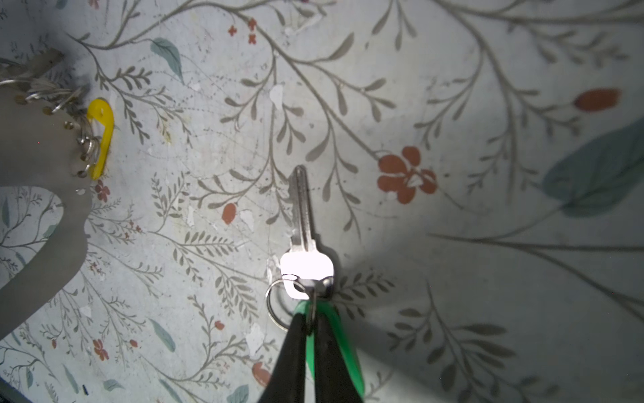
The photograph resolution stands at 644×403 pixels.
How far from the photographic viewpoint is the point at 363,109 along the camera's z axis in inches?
3.17

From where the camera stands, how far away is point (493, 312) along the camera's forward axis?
0.074 metres

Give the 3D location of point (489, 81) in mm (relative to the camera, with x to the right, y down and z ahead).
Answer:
(53, -32, 66)

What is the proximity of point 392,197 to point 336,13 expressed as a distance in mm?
64

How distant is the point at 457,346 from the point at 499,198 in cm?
5.0

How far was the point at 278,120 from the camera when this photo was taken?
0.093m

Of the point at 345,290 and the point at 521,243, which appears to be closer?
the point at 521,243

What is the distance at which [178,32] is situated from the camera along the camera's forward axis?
0.105m

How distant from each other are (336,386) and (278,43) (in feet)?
0.358

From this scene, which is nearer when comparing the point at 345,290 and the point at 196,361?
the point at 345,290

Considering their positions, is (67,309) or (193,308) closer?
(193,308)

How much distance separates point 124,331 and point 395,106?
21.6cm

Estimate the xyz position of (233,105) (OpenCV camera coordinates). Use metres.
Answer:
(-0.034, -0.038, 0.100)

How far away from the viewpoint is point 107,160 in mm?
139

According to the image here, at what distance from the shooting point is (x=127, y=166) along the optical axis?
0.133 meters

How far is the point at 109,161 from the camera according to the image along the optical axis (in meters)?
0.139

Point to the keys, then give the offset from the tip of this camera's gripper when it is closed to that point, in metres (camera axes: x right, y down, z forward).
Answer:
(302, 223), offset (-0.002, -0.040, 0.001)

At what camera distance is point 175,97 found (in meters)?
0.112
